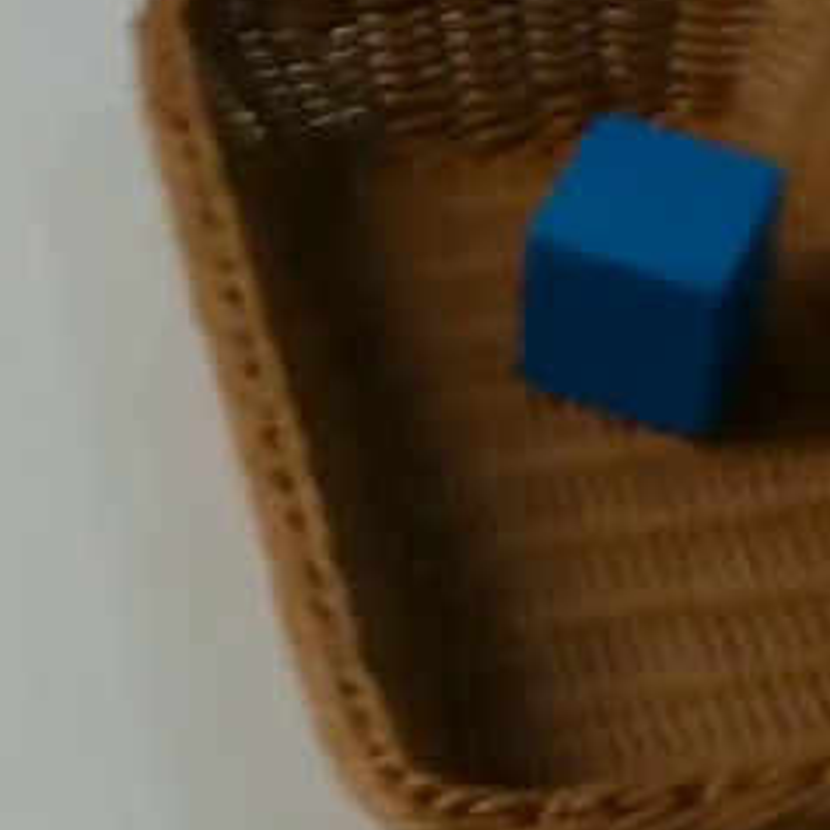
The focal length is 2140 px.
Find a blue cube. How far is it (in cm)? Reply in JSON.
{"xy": [649, 239], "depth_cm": 50.5}
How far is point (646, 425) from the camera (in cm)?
54.0
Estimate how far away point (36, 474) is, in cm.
54.9
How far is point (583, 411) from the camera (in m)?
0.545
